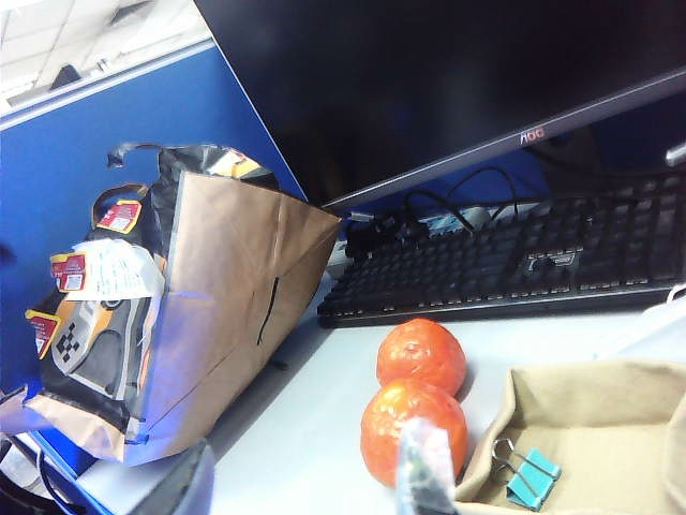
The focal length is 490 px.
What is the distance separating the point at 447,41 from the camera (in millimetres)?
488

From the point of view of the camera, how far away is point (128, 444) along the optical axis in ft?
1.517

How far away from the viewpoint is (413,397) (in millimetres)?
338

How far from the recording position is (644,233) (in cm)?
41.6

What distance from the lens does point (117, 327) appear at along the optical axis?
56.2 cm

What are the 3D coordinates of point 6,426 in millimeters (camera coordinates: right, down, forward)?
(-395, 197, 562)

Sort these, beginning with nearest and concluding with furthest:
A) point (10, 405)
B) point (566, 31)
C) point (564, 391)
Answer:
point (564, 391)
point (566, 31)
point (10, 405)

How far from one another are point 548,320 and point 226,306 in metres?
0.309

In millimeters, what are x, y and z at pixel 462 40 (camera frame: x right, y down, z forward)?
(111, -212, 481)

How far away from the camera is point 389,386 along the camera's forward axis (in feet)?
1.160

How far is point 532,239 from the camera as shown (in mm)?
504

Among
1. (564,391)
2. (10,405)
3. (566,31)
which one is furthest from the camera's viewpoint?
(10,405)

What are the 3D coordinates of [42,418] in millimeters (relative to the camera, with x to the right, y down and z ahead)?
(-352, 187, 561)

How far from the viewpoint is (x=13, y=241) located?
648 mm

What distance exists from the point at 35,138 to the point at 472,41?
591mm

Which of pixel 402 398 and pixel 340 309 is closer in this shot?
pixel 402 398

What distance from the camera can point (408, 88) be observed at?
530 mm

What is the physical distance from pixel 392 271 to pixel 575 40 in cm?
32.0

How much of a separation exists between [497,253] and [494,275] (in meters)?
0.037

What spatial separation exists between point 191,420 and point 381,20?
453 mm

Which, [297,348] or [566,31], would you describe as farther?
[297,348]

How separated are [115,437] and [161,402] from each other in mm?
69
